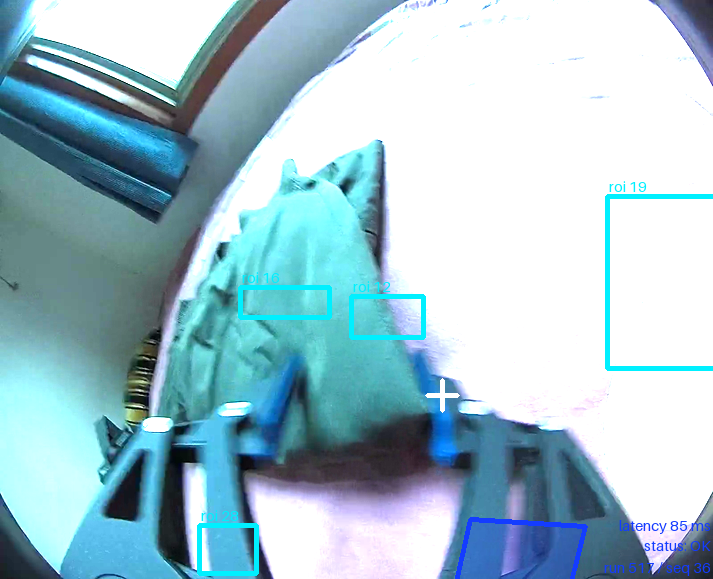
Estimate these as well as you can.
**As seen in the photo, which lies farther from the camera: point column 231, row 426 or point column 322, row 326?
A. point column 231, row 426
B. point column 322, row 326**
B

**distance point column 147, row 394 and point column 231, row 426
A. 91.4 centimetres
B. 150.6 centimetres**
A

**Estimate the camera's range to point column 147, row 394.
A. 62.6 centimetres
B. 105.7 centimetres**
A

